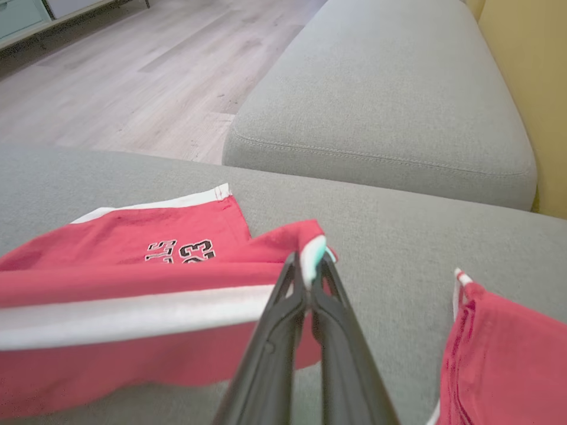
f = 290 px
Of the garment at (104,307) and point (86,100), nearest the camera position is the garment at (104,307).
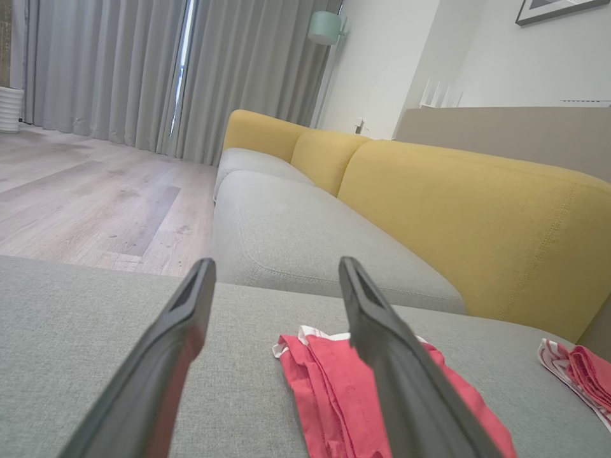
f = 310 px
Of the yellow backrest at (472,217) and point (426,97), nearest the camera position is the yellow backrest at (472,217).
